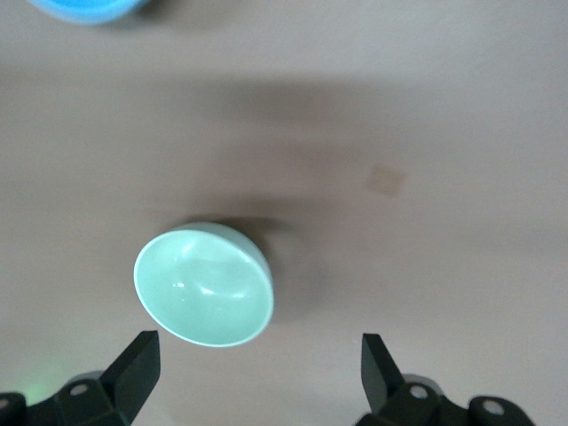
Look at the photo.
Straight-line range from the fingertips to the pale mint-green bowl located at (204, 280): 210 mm.
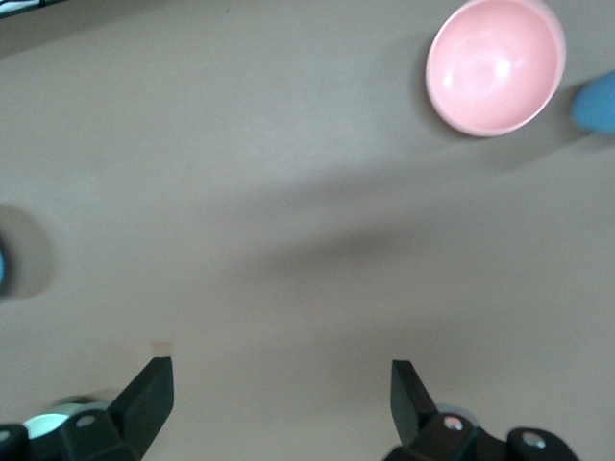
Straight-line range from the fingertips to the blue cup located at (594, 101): 435 mm.
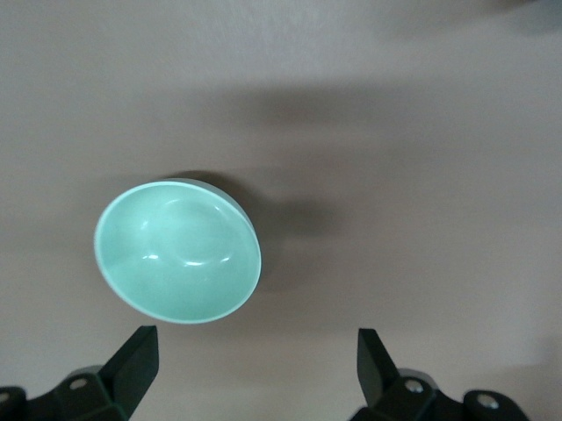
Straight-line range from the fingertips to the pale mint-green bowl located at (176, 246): 182 mm.
